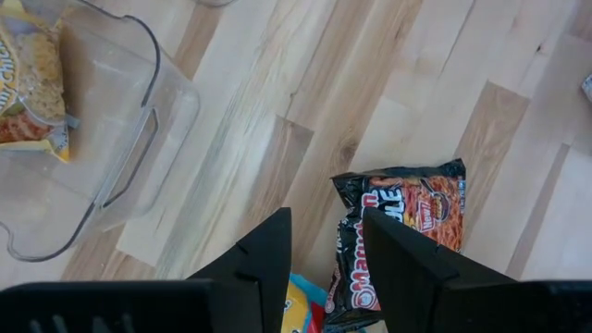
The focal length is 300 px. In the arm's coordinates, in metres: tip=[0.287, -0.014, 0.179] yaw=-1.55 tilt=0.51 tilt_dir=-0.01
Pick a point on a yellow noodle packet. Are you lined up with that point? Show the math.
Yellow noodle packet: pixel (33, 126)
Going straight down, the gripper lands at: (307, 220)
Error right in the picture ≈ -0.234 m
Error up in the picture ≈ 0.080 m
Picture right, in the arm's axes = (cos(yaw), sin(yaw)) = (cos(-1.55), sin(-1.55)) = (0.021, -1.000)
Picture up, in the arm's axes = (-sin(yaw), cos(yaw)) = (1.000, 0.021)
Move = error right · picture right + error up · picture up = -0.234 · (0.021, -1.000) + 0.080 · (1.000, 0.021) = (0.075, 0.236) m
Target = tip + move = (0.287, -0.014) + (0.075, 0.236) = (0.362, 0.222) m
Distance to move = √(0.075² + 0.236²) = 0.248 m
Lined up (within 0.02 m)? 0.248 ≥ 0.02, so no
